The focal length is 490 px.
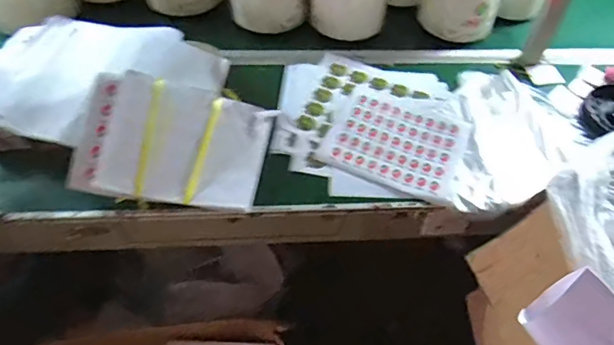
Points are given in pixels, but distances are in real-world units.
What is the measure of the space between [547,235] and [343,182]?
329 millimetres

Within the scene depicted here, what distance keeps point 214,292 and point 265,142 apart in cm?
64.5

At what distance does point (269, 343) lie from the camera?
1.11 m

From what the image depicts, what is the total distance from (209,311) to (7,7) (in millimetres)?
855

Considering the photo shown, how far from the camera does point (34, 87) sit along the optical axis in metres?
0.84

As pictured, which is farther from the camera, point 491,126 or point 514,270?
point 491,126

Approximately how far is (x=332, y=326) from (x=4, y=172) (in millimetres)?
846

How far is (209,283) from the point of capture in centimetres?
135.9

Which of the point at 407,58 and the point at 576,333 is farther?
the point at 407,58

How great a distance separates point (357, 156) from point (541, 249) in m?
0.33

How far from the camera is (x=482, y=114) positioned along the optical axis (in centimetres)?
91.4

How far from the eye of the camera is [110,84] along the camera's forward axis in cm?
79.1

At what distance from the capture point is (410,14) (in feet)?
3.44

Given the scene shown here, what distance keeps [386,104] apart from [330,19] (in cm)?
23.3

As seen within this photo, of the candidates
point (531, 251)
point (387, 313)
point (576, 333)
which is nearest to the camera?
point (576, 333)

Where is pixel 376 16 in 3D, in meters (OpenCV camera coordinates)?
(0.156, -0.344, 1.052)

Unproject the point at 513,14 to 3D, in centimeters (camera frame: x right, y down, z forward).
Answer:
(51.8, -39.5, 116.5)

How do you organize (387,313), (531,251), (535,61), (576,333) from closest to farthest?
(576,333) < (531,251) < (535,61) < (387,313)

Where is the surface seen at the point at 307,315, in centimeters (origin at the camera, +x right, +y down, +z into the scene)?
(0.9, 38.0, 134.9)

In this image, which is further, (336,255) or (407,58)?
(336,255)

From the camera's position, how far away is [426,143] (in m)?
0.88

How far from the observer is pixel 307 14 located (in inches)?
40.63

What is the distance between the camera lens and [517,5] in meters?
1.14
